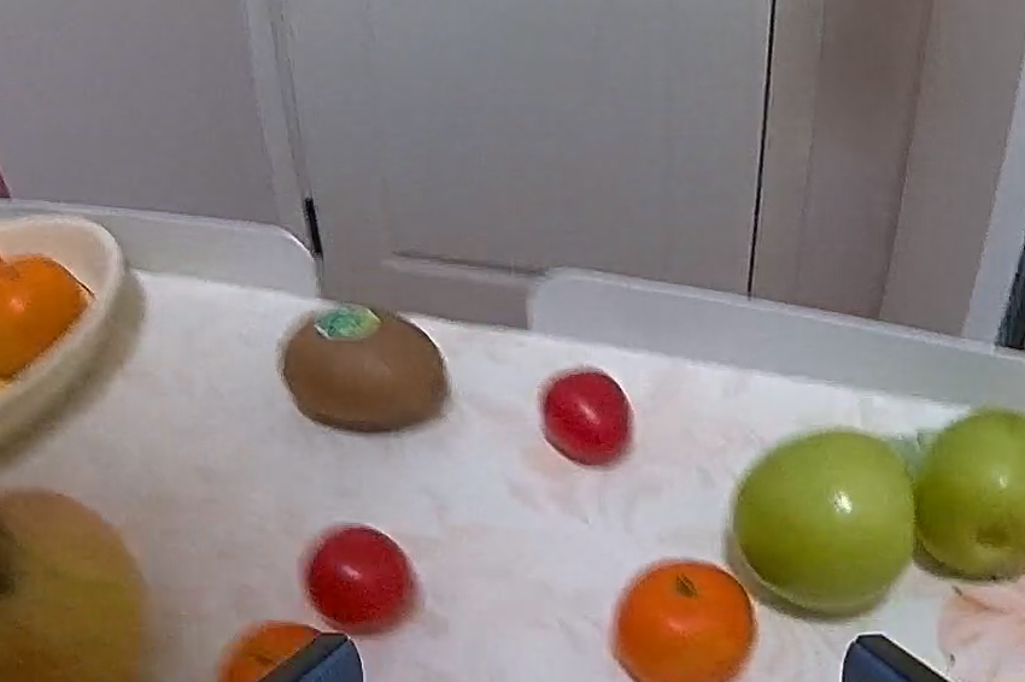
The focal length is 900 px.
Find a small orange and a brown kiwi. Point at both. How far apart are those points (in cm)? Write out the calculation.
Small orange: at (684, 629), depth ≈ 23.0 cm
Brown kiwi: at (364, 370), depth ≈ 30.6 cm
Gap in the image plane ≈ 12.7 cm
Depth gap = 30.6 - 23.0 = 7.6 cm
Distance = sqrt(gap in the image plane^2 + depth gap^2) = sqrt(12.7^2 + 7.6^2) = 14.8 cm
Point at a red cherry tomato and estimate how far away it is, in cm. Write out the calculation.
Location: (587, 415)
Opposite edges: (586, 369), (586, 465)
Span in the image = 465 - 369 = 96 px
True span ≈ 3.3 cm
Depth = focal length * true span / span in the image = 900 * 3.3 / 96 = 30.9 cm
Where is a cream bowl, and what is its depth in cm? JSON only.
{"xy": [91, 340], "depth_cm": 33.9}
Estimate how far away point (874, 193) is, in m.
1.129
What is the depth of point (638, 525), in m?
0.288
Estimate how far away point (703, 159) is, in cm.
117.5
